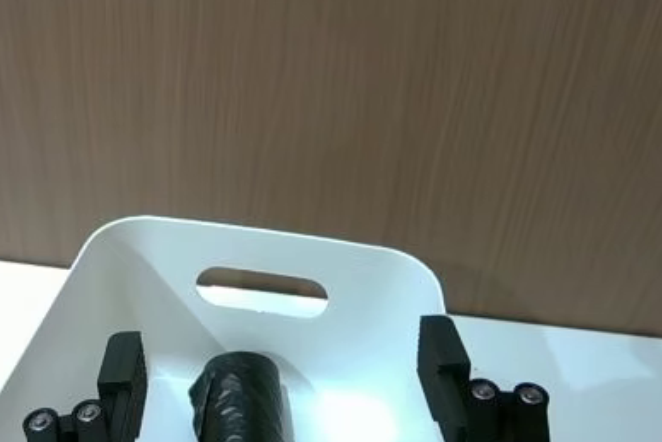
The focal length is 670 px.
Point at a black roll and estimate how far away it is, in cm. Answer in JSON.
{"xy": [238, 398], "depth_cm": 37.2}
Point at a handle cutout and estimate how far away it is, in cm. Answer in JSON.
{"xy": [232, 287], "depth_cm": 51.4}
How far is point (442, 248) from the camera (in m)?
0.477
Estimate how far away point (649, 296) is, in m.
0.479
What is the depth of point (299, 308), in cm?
49.6
